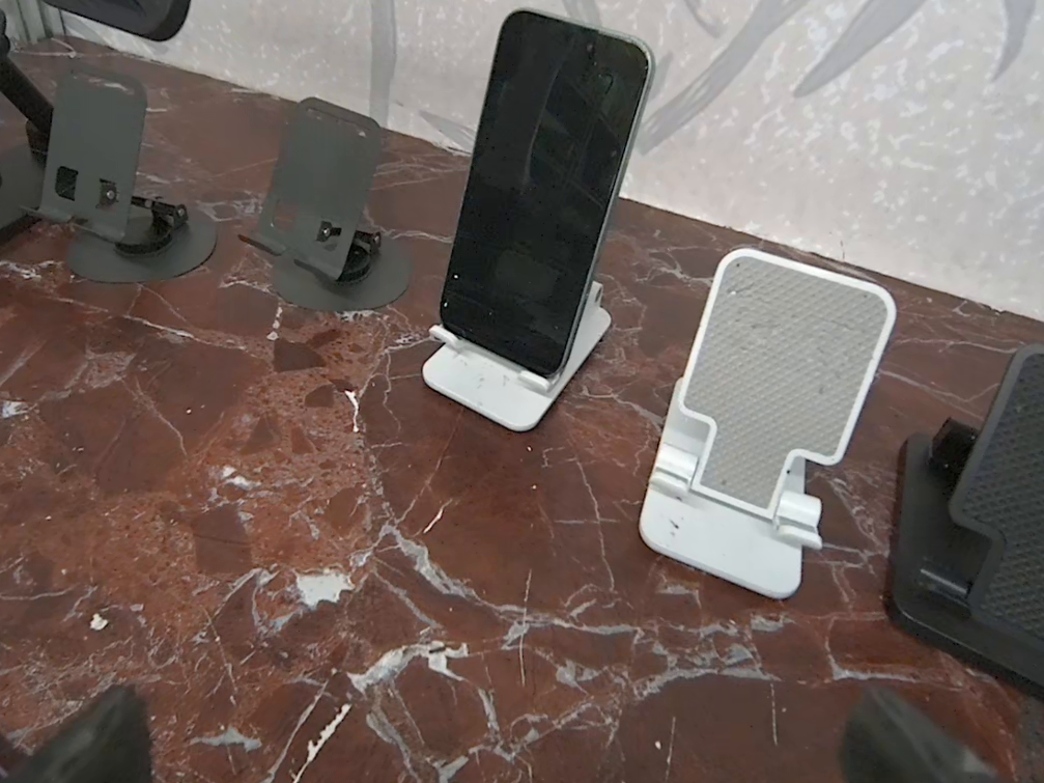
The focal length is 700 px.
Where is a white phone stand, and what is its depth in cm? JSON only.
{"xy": [773, 386], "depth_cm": 27.9}
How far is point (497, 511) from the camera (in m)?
0.306
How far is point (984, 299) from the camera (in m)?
0.513
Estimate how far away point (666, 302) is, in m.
0.440
